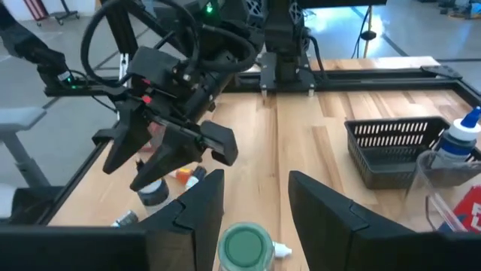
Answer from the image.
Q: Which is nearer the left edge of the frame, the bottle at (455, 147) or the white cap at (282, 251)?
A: The white cap
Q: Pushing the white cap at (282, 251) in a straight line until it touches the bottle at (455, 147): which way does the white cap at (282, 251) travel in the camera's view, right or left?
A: Right
